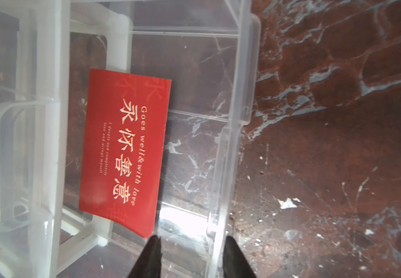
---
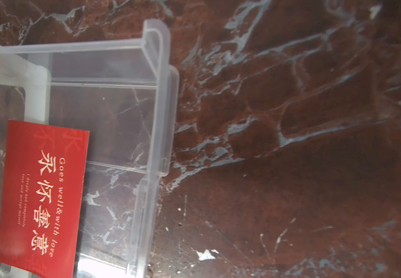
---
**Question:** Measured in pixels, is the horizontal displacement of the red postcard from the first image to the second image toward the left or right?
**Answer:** Left.

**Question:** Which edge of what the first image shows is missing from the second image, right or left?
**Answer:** Left.

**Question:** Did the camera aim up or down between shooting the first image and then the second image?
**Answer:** Up.

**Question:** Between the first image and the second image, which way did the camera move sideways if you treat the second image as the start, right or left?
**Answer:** Left.

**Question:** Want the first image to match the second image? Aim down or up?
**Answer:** Up.

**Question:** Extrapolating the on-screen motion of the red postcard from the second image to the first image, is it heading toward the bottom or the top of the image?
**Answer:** The top.

